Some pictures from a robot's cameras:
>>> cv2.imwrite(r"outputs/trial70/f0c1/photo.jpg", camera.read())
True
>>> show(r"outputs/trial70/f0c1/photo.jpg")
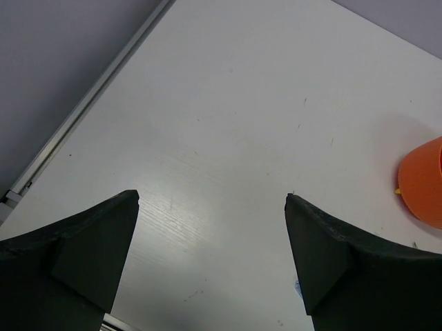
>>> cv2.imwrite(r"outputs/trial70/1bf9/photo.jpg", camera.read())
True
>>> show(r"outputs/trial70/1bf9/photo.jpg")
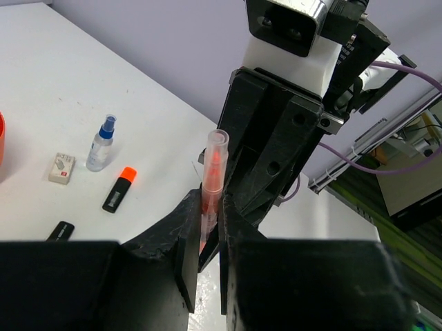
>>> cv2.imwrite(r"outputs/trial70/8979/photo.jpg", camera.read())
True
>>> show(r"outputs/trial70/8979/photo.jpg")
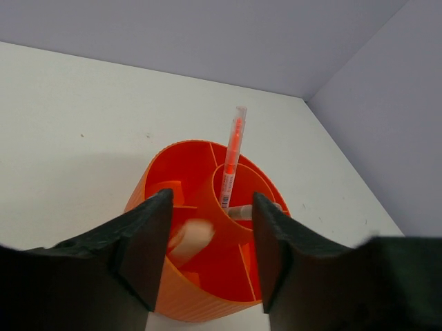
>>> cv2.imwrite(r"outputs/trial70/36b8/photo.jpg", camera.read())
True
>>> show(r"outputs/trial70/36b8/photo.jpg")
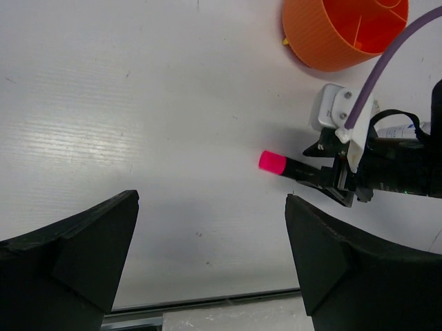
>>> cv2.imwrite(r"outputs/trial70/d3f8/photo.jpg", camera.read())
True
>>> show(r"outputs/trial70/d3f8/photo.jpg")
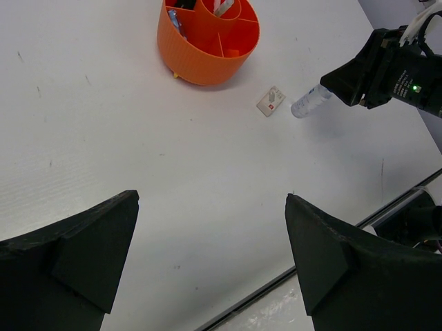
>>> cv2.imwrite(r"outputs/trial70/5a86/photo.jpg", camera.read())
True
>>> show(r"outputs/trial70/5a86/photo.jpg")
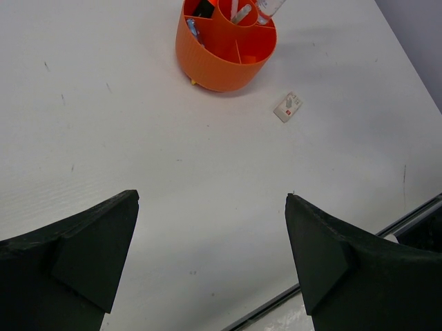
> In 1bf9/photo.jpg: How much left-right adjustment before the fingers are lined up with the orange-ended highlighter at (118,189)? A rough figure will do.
0.19 metres to the left
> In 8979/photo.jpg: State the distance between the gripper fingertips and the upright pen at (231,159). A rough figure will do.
0.06 metres
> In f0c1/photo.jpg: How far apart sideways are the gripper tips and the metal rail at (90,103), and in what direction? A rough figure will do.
0.20 metres to the left
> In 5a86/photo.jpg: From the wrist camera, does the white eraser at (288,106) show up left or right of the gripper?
right
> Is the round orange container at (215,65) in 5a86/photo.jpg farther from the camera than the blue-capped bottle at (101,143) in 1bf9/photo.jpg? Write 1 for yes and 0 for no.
0
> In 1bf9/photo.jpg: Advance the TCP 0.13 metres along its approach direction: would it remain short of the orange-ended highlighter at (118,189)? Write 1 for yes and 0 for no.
1
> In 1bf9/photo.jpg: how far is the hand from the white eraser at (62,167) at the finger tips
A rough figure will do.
0.42 metres
